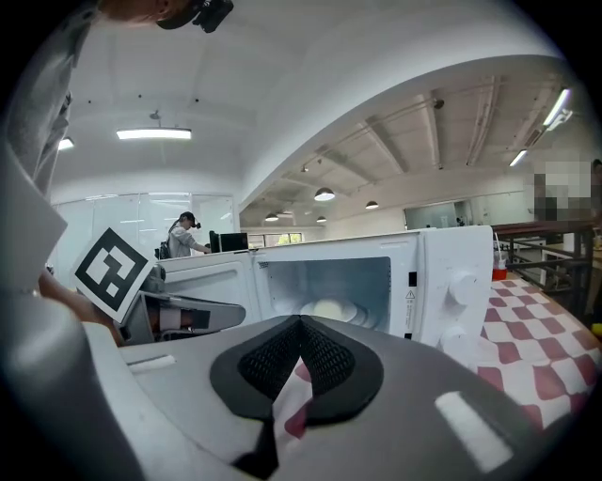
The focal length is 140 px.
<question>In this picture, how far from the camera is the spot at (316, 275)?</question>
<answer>~21.4 inches</answer>
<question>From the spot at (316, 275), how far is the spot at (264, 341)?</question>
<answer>~19.3 inches</answer>
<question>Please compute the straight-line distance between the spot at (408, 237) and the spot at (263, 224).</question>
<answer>~208.1 inches</answer>
